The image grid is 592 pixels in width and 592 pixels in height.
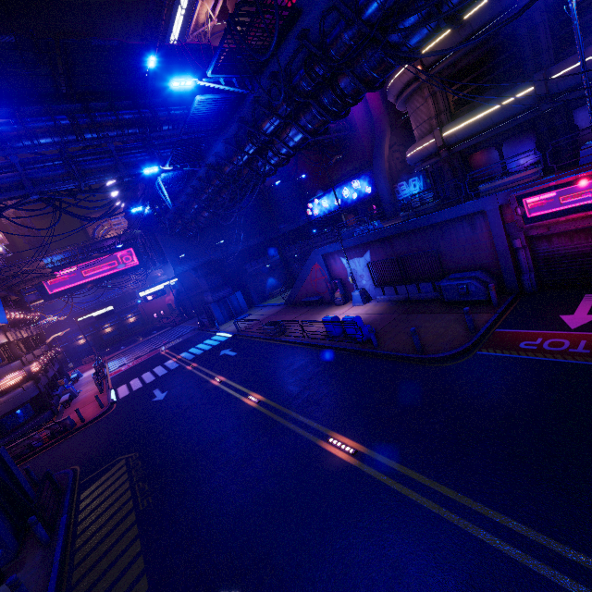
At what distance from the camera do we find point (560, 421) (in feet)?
23.4

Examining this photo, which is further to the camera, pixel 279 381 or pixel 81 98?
pixel 81 98

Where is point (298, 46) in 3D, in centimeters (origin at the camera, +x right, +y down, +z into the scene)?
(8, -866, 1028)

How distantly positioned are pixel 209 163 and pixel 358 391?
15.3 meters

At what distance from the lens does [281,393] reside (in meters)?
13.7

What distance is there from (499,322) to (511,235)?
4.22m

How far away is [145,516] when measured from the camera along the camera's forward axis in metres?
9.48

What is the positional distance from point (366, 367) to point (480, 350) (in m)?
4.40

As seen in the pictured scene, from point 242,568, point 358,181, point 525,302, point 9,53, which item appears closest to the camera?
point 242,568

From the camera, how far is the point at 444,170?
20.1 metres

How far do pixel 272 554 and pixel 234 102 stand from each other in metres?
16.1

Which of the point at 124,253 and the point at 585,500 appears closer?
the point at 585,500

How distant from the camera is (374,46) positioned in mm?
9586

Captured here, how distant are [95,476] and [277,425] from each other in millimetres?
8814

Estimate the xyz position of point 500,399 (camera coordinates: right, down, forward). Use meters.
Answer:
(5.86, 2.95, 8.46)

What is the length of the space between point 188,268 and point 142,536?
27.3m

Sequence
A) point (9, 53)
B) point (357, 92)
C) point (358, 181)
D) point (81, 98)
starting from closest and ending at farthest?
point (357, 92) → point (9, 53) → point (81, 98) → point (358, 181)

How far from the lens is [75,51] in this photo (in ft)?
49.9

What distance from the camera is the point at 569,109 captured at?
14570 mm

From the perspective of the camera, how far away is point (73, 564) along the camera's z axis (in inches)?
344

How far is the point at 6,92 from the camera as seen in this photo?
15.9 metres

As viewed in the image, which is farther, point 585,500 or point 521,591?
point 585,500

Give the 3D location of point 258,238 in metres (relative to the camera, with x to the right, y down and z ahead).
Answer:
(-4.95, -7.64, 39.12)
